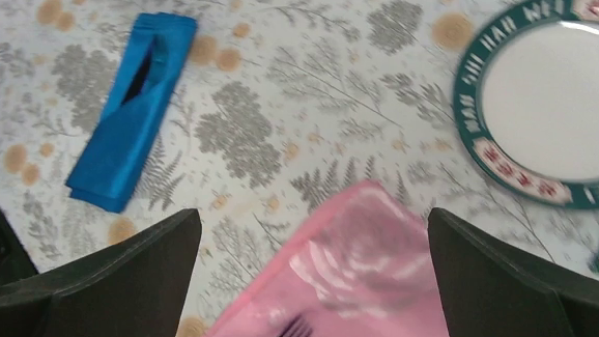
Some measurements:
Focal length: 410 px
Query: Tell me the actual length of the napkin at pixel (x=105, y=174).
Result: A ruler laid along the napkin at pixel (x=105, y=174) would read about 246 mm.
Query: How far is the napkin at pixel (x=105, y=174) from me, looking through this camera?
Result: The camera is separated from the napkin at pixel (x=105, y=174) by 464 mm.
